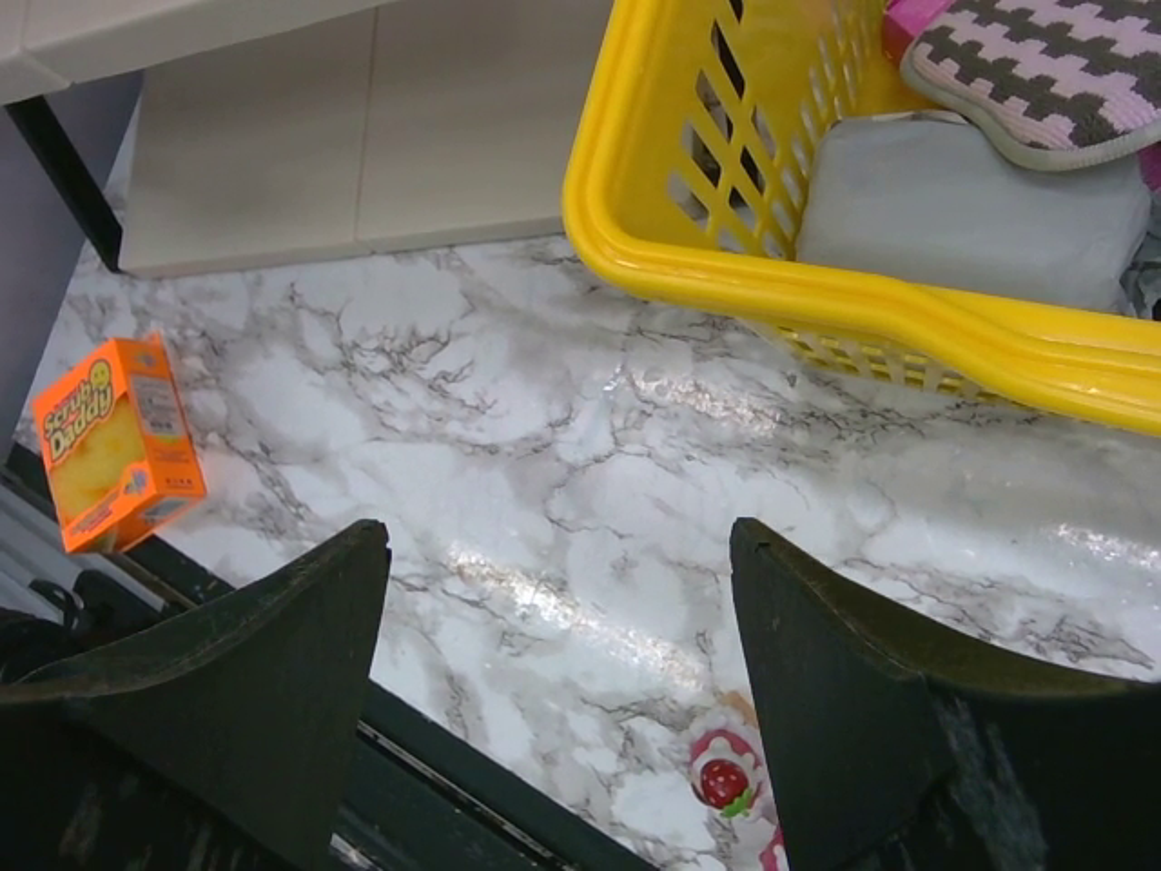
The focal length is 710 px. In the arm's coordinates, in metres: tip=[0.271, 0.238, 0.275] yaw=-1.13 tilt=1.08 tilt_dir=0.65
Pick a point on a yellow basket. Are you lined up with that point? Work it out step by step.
Yellow basket: at (655, 222)
Where the gripper would land, going straight down: (747, 546)
Error right in the image ≈ 0.011 m (measured in the arm's xy plane; from this camera angle, the point appears left of the landing spot)
Error up in the image ≈ 0.087 m
Image right, in the arm's axes = (cos(yaw), sin(yaw)) = (cos(-1.13), sin(-1.13)) = (0.427, -0.904)
Image up, in the arm's axes = (-sin(yaw), cos(yaw)) = (0.904, 0.427)
Move = error right * image right + error up * image up = 0.011 * (0.427, -0.904) + 0.087 * (0.904, 0.427) = (0.083, 0.027) m
New position = tip + move = (0.271, 0.238) + (0.083, 0.027) = (0.354, 0.265) m
Distance to move = sqrt(0.083^2 + 0.027^2) = 0.087 m
Lined up (within 0.02 m)? 0.087 >= 0.02, so no
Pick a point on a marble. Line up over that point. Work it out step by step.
Marble: at (557, 440)
Where the gripper would land, going straight down: (747, 546)
Error right in the image ≈ -0.112 m
Error up in the image ≈ 0.066 m
Image right, in the arm's axes = (cos(yaw), sin(yaw)) = (cos(-1.13), sin(-1.13)) = (0.427, -0.904)
Image up, in the arm's axes = (-sin(yaw), cos(yaw)) = (0.904, 0.427)
Move = error right * image right + error up * image up = -0.112 * (0.427, -0.904) + 0.066 * (0.904, 0.427) = (0.012, 0.129) m
New position = tip + move = (0.271, 0.238) + (0.012, 0.129) = (0.283, 0.367) m
Distance to move = sqrt(0.012^2 + 0.129^2) = 0.130 m
Lined up to begin with (within 0.02 m)? 0.130 >= 0.02, so no
